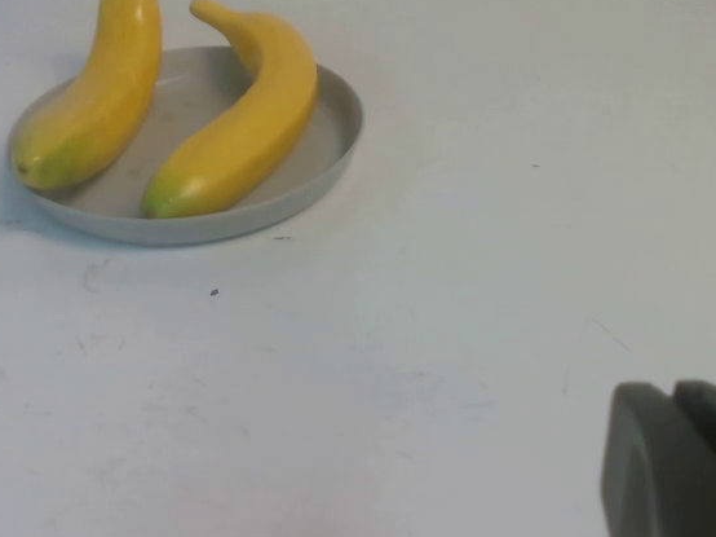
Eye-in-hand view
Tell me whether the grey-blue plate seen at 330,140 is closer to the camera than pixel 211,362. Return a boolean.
false
